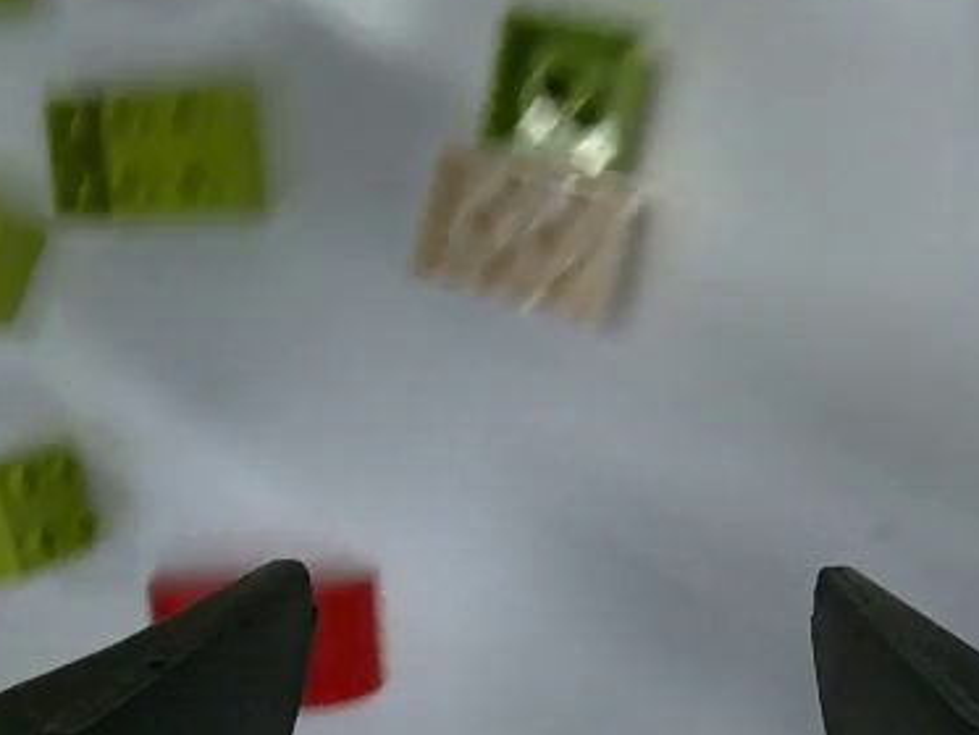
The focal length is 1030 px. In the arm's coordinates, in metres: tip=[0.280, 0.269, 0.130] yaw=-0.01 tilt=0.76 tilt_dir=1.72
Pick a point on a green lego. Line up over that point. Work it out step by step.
Green lego: at (570, 85)
Spot straight below the gripper: (642, 479)
Gap right in the image ~ -0.014 m
Gap up in the image ~ 0.090 m
Image right, in the arm's axes = (cos(yaw), sin(yaw)) = (cos(-0.01), sin(-0.01)) = (1.000, -0.010)
Image up, in the arm's axes = (-sin(yaw), cos(yaw)) = (0.010, 1.000)
Move = gap right * image right + gap up * image up = -0.014 * (1.000, -0.010) + 0.090 * (0.010, 1.000) = (-0.013, 0.090) m
Target = tip + move = (0.280, 0.269) + (-0.013, 0.090) = (0.267, 0.359) m
Distance to move = sqrt((-0.013)**2 + 0.090**2) = 0.091 m
Lined up already (within 0.02 m)? 0.091 >= 0.02, so no
